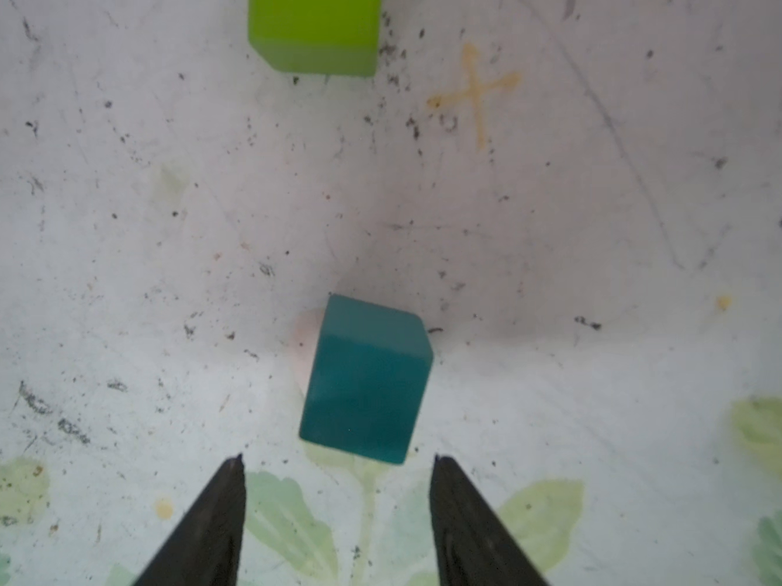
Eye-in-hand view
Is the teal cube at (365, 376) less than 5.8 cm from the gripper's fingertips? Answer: Yes
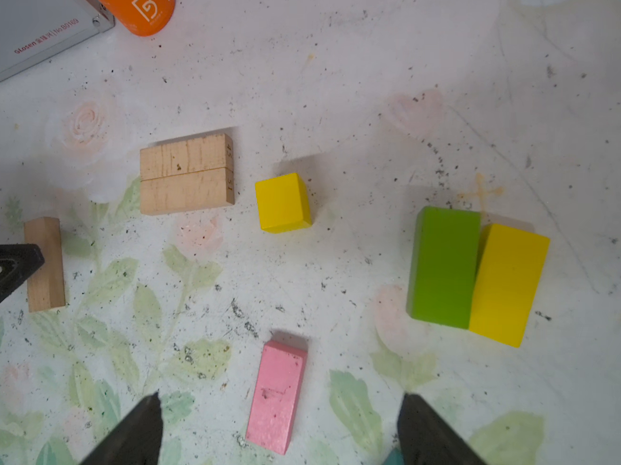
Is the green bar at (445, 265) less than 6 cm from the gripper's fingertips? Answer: No
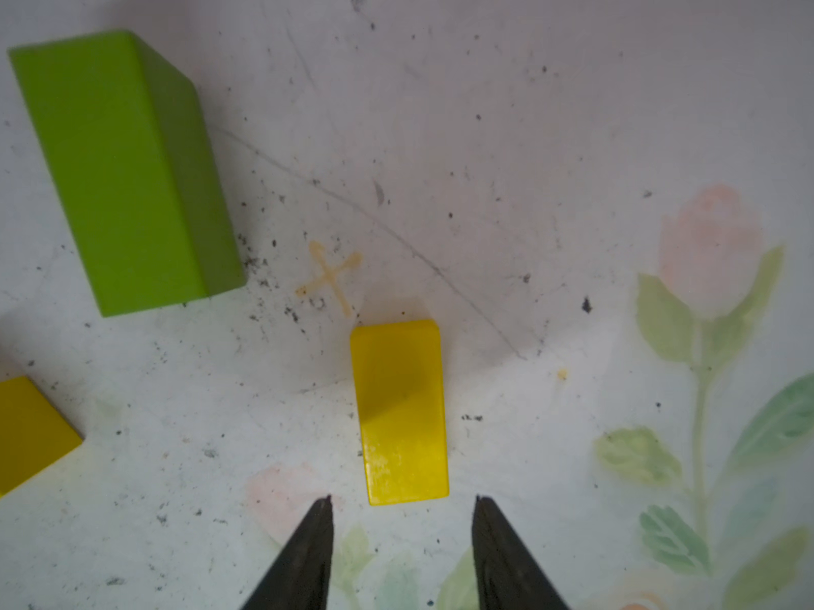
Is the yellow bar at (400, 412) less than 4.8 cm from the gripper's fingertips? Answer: Yes
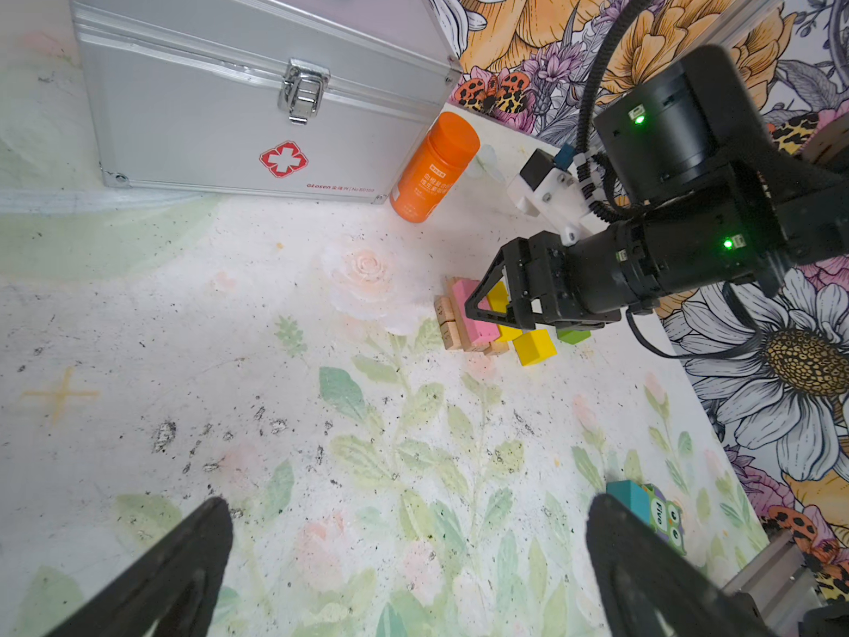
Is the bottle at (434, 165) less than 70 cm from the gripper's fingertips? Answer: Yes
